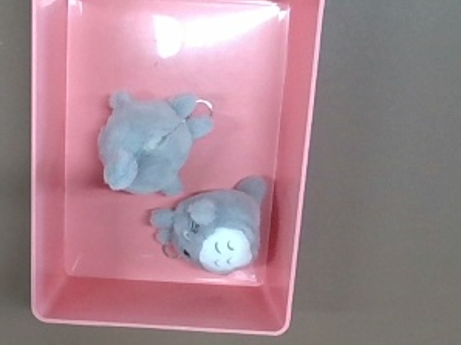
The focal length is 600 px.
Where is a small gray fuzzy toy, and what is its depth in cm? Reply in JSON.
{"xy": [149, 135], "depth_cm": 54.5}
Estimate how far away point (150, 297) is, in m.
0.613
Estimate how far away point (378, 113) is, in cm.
60.5
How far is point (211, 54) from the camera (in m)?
0.595
